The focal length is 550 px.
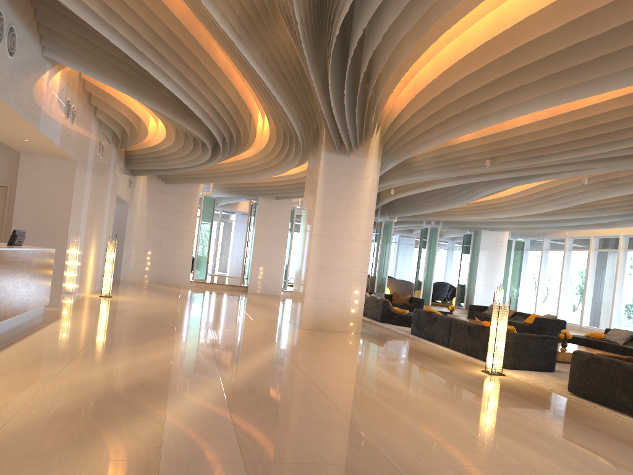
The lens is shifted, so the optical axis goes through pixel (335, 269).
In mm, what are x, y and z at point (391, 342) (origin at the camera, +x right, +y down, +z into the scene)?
(1050, 1380, 10260)

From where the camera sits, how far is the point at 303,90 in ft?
27.4

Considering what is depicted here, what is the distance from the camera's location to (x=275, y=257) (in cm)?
2028

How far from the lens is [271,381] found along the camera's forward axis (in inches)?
227

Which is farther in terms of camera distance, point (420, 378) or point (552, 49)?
point (420, 378)

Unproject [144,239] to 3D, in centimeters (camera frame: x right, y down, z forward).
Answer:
(-674, -106, 1932)

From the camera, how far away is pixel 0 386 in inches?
175

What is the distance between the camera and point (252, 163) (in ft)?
49.2

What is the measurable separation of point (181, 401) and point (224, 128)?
279 inches

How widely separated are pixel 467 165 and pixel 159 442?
8.90 m

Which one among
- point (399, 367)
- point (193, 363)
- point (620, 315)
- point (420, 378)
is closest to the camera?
point (193, 363)

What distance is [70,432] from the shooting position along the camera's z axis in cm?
359

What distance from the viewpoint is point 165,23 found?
6.31 metres

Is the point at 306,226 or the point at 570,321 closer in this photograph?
the point at 306,226

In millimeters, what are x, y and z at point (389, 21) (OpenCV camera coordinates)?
(527, -2406, 5325)

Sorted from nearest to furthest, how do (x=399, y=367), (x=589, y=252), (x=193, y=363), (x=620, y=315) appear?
(x=193, y=363) < (x=399, y=367) < (x=620, y=315) < (x=589, y=252)

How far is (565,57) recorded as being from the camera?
5.86 metres

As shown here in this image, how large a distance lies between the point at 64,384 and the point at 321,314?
6.51 meters

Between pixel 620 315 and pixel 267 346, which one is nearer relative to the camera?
pixel 267 346

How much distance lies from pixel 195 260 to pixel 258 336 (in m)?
11.5

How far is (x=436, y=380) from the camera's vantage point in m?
7.01

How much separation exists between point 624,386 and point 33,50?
792 cm

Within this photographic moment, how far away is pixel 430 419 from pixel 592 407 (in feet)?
8.38
